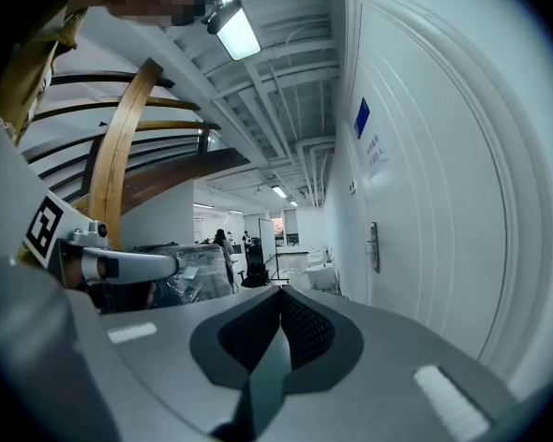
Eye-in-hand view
what depth is the lock plate at
Answer in centimetres. Return JSON.
Answer: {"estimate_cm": 84}
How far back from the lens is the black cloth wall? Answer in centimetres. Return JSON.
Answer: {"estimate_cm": null}
Could you tell me how far apart the spot at column 184, row 241 and the spot at column 334, row 166 really are? Answer in centimetres. Return JSON.
Answer: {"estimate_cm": 294}
